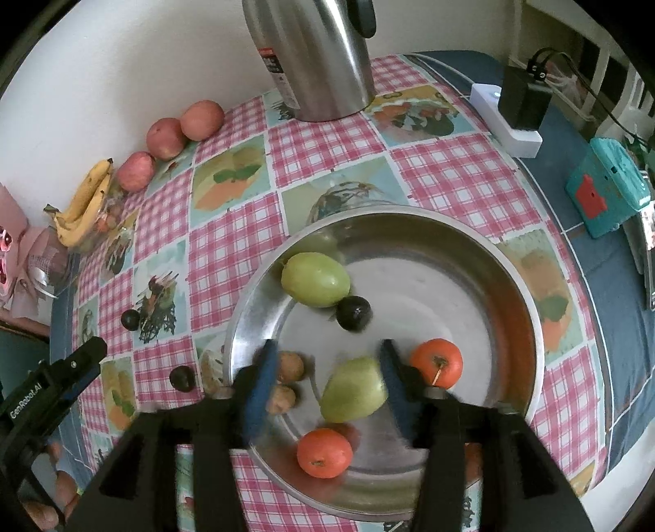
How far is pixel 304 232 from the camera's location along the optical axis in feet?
0.63

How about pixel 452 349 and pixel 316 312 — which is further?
pixel 316 312

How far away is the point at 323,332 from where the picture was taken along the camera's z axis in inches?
7.86

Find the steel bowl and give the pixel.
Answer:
(511,286)

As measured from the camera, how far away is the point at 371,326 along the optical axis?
192 mm

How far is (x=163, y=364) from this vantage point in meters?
0.23

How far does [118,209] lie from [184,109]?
0.23m

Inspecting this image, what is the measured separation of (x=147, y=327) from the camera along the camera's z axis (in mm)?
254

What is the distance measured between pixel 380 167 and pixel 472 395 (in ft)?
0.73

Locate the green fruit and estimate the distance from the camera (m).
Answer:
[353, 388], 0.147 m

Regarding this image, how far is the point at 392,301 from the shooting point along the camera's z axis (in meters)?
0.19

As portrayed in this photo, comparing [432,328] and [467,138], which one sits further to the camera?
[467,138]

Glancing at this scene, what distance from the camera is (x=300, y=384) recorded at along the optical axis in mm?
191

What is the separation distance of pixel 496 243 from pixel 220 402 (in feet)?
0.74

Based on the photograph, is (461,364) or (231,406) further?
(461,364)

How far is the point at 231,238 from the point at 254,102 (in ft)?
0.89

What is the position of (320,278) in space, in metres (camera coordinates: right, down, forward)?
(-0.004, -0.002, 0.174)

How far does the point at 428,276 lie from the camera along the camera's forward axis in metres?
0.19

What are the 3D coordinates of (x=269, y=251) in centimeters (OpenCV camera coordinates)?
(-5.4, -2.8, 23.4)
